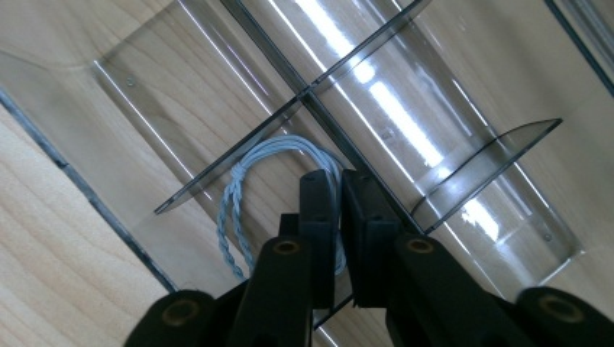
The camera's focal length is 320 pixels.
* **measured depth of the surface at column 90, row 310:** 12 cm
* **the surface at column 249, row 171 z-depth:** 12 cm
* **the surface at column 522, row 201 distance from viewpoint:** 13 cm
* **the surface at column 191, row 81 observed depth:** 12 cm
* **camera range to the surface at column 190, row 151:** 12 cm
* **the surface at column 341, row 166 depth from viewpoint:** 12 cm
* **the surface at column 520, row 178 depth from viewpoint:** 13 cm
* **3D distance between the surface at column 520, row 178 and the surface at column 249, row 171:** 11 cm
